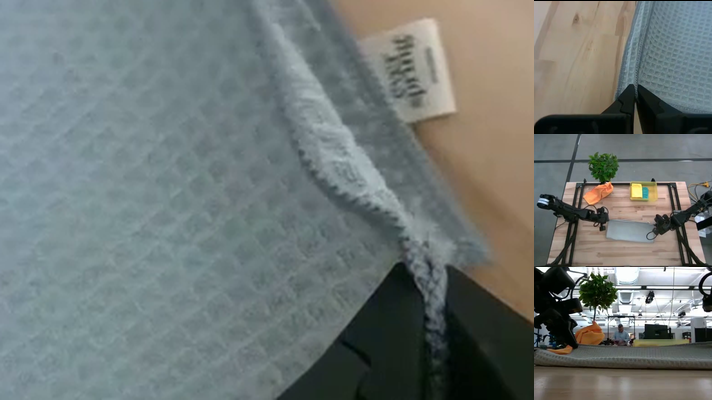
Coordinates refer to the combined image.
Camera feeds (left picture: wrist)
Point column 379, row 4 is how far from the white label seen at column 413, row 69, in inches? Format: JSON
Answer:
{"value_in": 0.8}
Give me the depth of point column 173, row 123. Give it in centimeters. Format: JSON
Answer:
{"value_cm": 16.3}
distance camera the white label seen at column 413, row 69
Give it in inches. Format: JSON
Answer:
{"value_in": 5.8}
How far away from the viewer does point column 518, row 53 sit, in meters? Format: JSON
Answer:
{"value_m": 0.138}
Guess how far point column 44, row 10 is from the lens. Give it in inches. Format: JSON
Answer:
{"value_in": 6.9}
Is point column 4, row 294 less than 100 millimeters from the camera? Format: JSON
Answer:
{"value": false}
